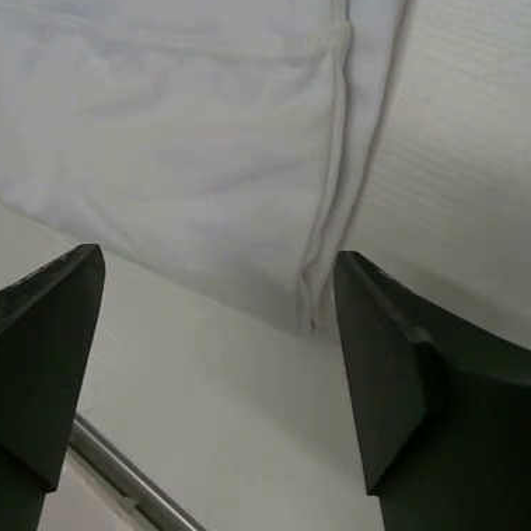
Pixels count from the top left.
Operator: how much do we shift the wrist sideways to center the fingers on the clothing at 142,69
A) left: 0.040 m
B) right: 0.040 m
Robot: A) left: 0.040 m
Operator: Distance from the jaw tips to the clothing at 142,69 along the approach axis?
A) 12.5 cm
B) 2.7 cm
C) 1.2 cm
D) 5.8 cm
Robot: A) 12.5 cm
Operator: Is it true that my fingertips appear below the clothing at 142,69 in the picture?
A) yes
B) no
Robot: A) yes
